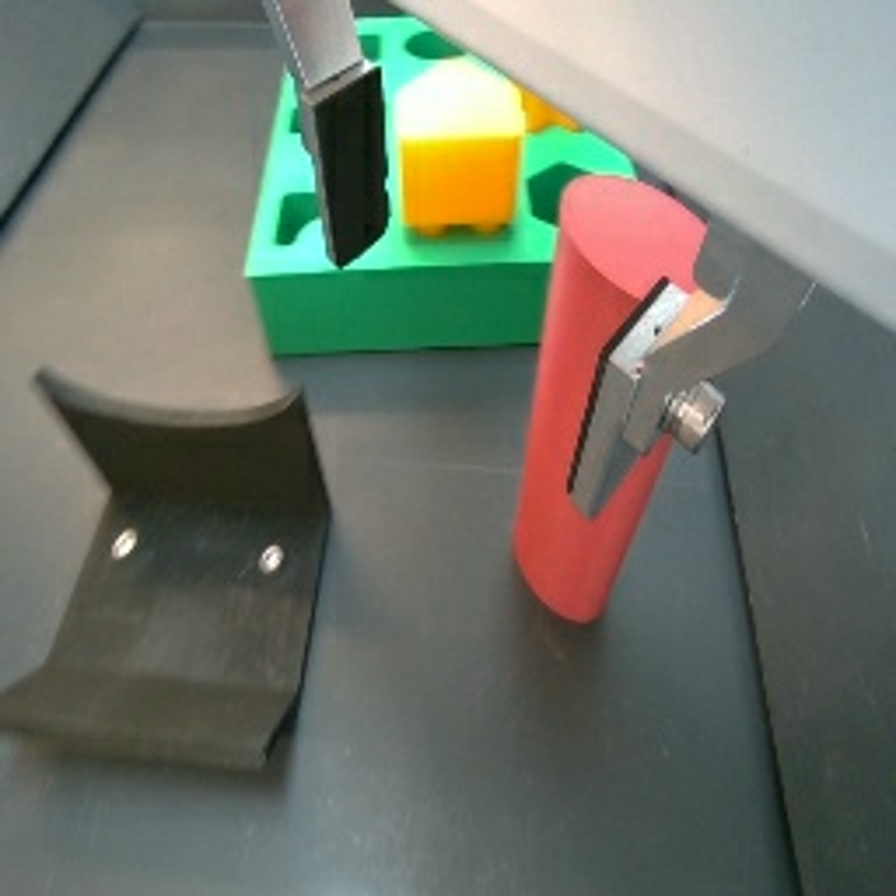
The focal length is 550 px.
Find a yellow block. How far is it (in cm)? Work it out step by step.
Location: (460, 127)
Edges: (400, 147), (519, 147)
Span in pixels = 519 - 400 = 119 px
Real span ≈ 5.9 cm
Distance from the camera = focal length * real span / span in pixels = 550 * 5.9 / 119 = 27.3 cm
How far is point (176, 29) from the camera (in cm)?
53.8
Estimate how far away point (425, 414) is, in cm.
31.8
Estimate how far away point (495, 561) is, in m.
0.276
